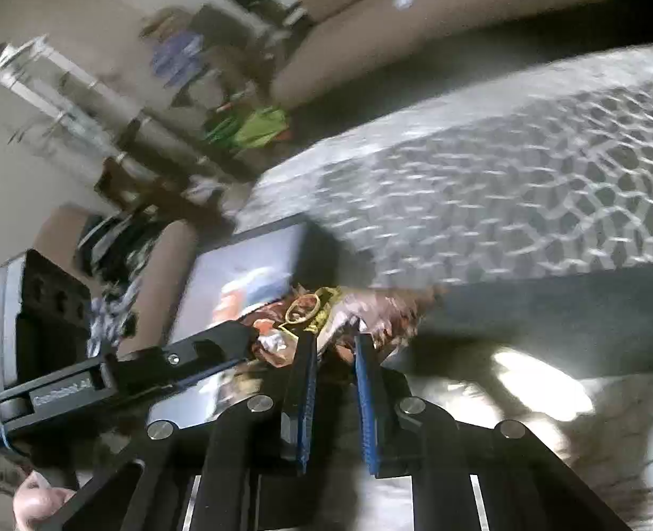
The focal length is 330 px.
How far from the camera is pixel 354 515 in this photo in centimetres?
26.5

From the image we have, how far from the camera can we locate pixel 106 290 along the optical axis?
3.485 ft

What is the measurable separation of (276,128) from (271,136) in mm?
52

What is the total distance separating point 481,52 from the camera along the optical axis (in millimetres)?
708

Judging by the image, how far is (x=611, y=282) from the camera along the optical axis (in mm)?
204

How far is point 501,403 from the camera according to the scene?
0.235 metres

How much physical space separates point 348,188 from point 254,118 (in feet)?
3.575

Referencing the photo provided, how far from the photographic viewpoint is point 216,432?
0.069m

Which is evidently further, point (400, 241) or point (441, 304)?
point (400, 241)

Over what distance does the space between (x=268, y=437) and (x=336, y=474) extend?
0.292 m

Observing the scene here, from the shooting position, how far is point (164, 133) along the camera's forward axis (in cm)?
127.0

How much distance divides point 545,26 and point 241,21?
168.5 cm

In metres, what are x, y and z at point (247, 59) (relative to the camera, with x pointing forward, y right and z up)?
(1.069, -0.315, 0.799)

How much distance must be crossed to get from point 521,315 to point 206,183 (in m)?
1.515

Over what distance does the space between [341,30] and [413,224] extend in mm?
1030

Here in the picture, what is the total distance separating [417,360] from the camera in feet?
1.020

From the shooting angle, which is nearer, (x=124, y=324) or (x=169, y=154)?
(x=124, y=324)

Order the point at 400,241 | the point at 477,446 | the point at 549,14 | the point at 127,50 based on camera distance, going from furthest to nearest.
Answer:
the point at 127,50, the point at 549,14, the point at 400,241, the point at 477,446

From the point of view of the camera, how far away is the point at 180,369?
0.139 metres

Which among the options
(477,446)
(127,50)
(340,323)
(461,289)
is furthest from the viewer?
(127,50)

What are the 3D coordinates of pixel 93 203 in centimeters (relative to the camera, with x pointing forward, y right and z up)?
(136.2, -121.2, 30.8)

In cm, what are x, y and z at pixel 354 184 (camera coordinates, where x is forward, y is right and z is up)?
(50.5, 4.4, 12.8)

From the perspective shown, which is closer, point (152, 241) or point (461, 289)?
point (461, 289)
